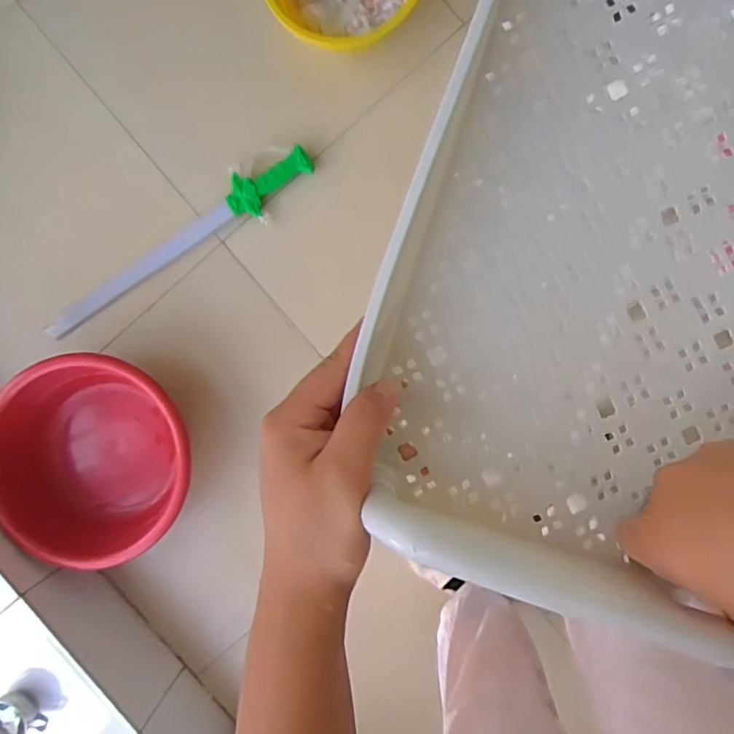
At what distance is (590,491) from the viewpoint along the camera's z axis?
0.307m

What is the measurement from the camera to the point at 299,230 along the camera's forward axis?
1038mm

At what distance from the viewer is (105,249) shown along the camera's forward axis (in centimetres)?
102.6

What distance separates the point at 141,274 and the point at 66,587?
22.39 inches

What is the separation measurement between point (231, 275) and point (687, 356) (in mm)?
881

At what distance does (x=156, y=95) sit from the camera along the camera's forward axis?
104.1cm

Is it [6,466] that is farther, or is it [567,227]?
[6,466]

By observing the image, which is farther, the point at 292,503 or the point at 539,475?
the point at 539,475

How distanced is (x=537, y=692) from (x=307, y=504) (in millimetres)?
612

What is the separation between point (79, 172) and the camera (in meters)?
1.024

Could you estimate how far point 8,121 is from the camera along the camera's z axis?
1.016 m

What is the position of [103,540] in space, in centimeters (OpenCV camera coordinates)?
(-48.6, 32.0, 103.7)

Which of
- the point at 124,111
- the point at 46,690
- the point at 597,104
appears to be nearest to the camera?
the point at 597,104

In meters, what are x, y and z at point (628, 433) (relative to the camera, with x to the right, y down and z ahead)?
(0.141, 0.036, 0.303)

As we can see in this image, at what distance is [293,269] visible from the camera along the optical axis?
3.458 ft

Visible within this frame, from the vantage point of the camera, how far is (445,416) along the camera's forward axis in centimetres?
30.8

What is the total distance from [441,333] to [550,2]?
179mm

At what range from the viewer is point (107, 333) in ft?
3.394

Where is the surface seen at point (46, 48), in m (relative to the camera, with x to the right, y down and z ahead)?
(-0.567, -0.565, 0.998)

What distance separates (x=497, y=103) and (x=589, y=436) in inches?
7.28

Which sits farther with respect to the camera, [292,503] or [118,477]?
[118,477]

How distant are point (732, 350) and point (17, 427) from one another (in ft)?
3.281

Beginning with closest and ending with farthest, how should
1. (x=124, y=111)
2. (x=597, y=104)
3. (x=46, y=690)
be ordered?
(x=597, y=104) < (x=46, y=690) < (x=124, y=111)
